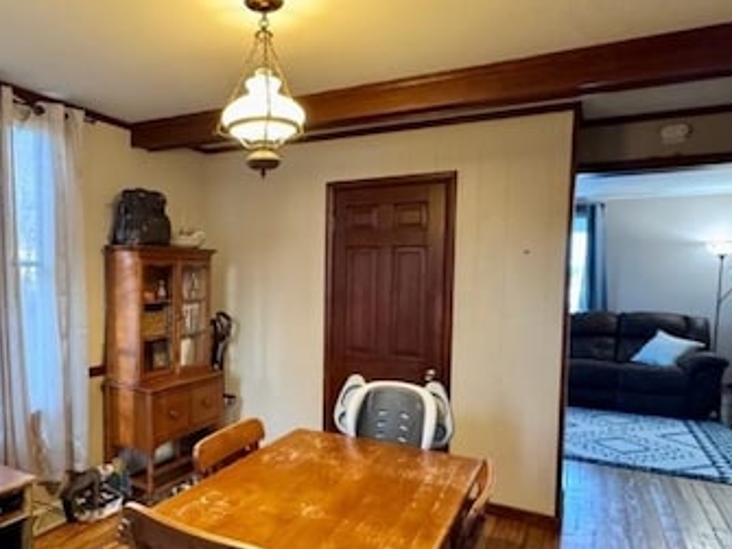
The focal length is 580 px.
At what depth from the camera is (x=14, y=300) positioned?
2729mm

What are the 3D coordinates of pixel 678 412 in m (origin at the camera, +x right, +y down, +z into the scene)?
(3.02, 1.43, 6.65)

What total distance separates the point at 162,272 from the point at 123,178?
2.22 ft

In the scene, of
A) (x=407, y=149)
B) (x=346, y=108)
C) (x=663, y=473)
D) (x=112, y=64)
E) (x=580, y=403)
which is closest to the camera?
(x=112, y=64)

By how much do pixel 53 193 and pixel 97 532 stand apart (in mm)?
1923

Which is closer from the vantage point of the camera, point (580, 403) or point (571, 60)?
point (571, 60)

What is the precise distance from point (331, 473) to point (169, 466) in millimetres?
2105

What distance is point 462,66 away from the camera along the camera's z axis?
3009mm

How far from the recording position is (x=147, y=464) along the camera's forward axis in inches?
137

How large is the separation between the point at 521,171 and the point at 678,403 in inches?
161

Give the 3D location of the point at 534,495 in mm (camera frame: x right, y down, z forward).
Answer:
(948, 1331, 3711)

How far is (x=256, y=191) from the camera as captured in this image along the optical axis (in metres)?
4.31

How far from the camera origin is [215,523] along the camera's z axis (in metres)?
1.66

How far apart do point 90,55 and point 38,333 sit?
153 centimetres

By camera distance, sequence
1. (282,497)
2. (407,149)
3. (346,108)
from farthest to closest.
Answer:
(407,149)
(346,108)
(282,497)

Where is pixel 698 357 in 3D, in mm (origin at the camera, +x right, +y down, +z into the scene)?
(3169, 866, 6645)

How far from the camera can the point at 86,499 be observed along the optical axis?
123 inches

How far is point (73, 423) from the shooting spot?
10.2 ft

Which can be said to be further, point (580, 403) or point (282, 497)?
point (580, 403)

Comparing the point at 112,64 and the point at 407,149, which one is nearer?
the point at 112,64

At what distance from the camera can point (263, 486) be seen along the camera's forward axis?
1969 millimetres

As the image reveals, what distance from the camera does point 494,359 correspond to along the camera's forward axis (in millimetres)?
3776

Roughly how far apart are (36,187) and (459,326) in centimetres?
266
